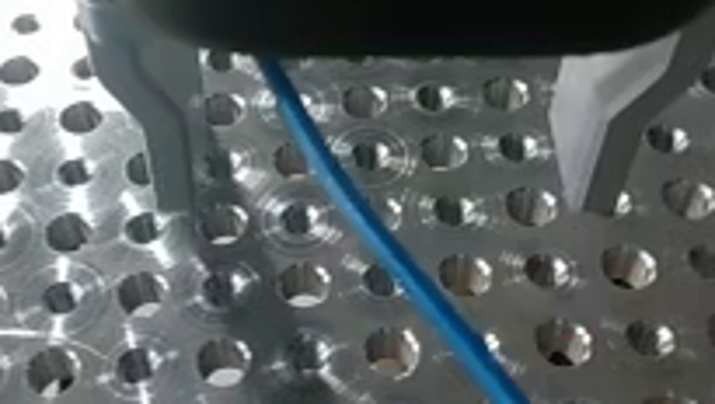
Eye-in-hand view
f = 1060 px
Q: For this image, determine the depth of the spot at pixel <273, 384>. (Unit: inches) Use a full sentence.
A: From where the picture was taken, the spot at pixel <273, 384> is about 6.9 in away.
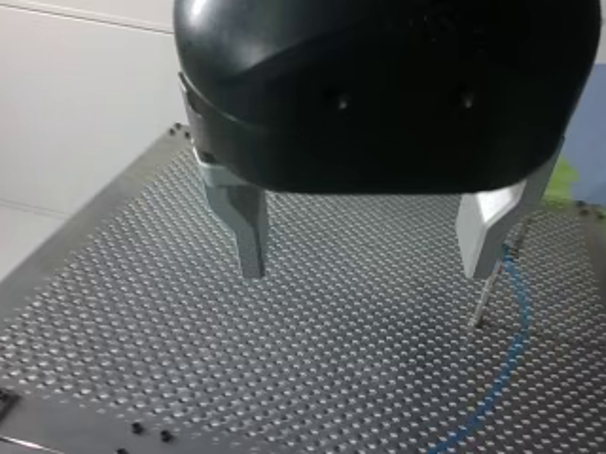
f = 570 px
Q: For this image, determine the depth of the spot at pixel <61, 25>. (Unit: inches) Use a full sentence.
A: From where the picture was taken, the spot at pixel <61, 25> is about 62.8 in away.
